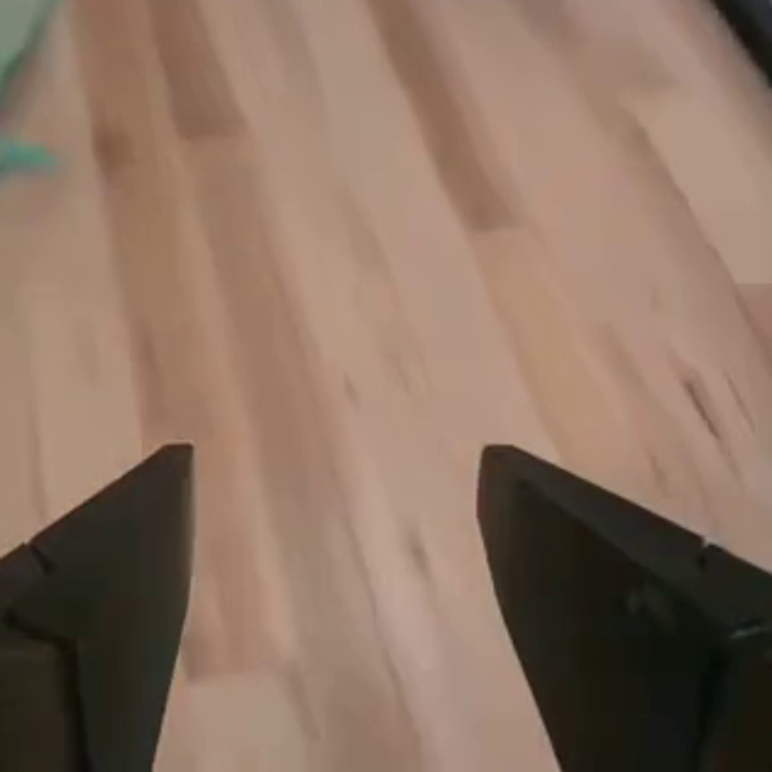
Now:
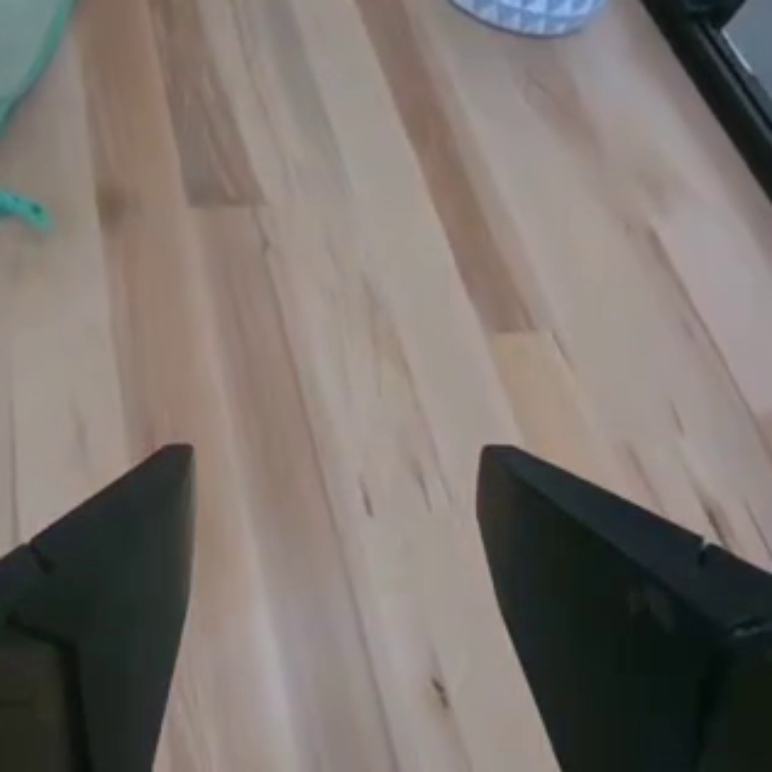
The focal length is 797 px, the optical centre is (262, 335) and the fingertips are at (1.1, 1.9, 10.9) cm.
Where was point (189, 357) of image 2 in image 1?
[183, 276]
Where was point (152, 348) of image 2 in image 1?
[149, 270]
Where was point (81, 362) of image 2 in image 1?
[87, 288]
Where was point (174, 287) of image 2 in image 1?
[167, 214]
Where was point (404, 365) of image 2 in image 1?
[384, 268]
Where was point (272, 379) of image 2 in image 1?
[259, 290]
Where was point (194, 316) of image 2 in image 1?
[186, 239]
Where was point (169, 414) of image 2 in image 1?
[167, 327]
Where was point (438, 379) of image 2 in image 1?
[419, 280]
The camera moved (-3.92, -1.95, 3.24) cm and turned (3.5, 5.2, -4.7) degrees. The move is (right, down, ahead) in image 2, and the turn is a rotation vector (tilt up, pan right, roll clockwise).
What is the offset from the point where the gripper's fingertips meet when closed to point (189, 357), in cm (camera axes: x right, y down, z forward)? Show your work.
Match in image 1: (183, 276)
Lens distortion: small
With the camera's turn undone = (183, 276) rotated by (-3.5, -5.2, 4.7) degrees = (113, 315)
Parallax in x = 113 - 189 = -76 px
Pixels from centre = 113 - 262 = -149 px
Depth = (focal length · move right - pixels from centre · move ahead) / parallax = (797 · (-3.92) - (-149) · 3.24) / (-76) = (-3124.24 - (-482.76)) / (-76) = -2641.48 / (-76) = 34.8 cm
Right of the camera = (x - centre x) · depth / focal length = (189 - 262) · 34.8 / 797 = -3.2 cm
Down from the camera = (y - centre y) · depth / focal length = (357 - 335) · 34.8 / 797 = 1.0 cm
Offset = (right, down, depth) - fingertips = (-3.2, 1.0, 34.8) - (1.1, 1.9, 10.9) = (-4.3, -0.9, 23.9) cm
Between the fingers? no
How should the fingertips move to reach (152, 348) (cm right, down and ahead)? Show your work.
Match in image 1: (149, 270)
Lens distortion: small
With the camera's turn undone = (149, 270) rotated by (-3.5, -5.2, 4.7) degrees = (78, 306)
Parallax in x = 78 - 152 = -74 px
Pixels from centre = 78 - 262 = -184 px
Depth = (focal length · move right - pixels from centre · move ahead) / parallax = (797 · (-3.92) - (-184) · 3.24) / (-74) = (-3124.24 - (-596.16)) / (-74) = -2528.08 / (-74) = 34.2 cm
Right of the camera = (x - centre x) · depth / focal length = (152 - 262) · 34.2 / 797 = -4.7 cm
Down from the camera = (y - centre y) · depth / focal length = (348 - 335) · 34.2 / 797 = 0.6 cm
Offset = (right, down, depth) - fingertips = (-4.7, 0.6, 34.2) - (1.1, 1.9, 10.9) = (-5.8, -1.3, 23.3) cm
Between the fingers? no
